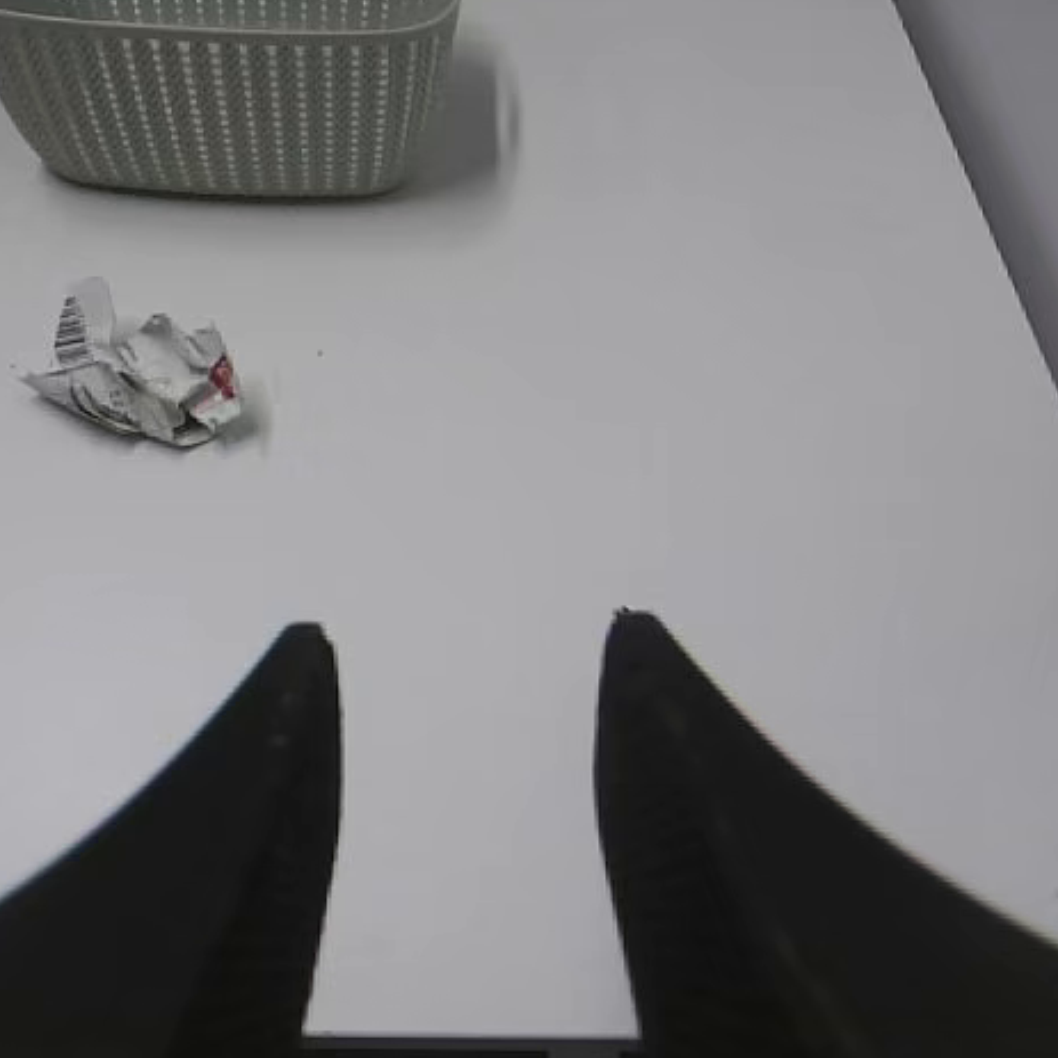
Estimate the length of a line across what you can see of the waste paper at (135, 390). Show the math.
True size ≈ 4.7 cm
Edge pixels: (118, 432), (166, 316)
Apparent size = √((166 − 118)² + (432 − 316)²) = 126 px
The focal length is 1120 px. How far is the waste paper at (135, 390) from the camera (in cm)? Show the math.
Depth = focal length × true size / apparent size = 1120 × 4.7 / 126 = 41.8 cm
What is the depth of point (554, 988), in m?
0.31
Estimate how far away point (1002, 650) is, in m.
0.39
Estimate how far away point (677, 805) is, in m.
0.09
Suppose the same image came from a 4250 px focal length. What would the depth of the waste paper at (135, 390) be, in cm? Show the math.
Depth = focal length × true size / apparent size = 4250 × 4.7 / 126 = 158.5 cm
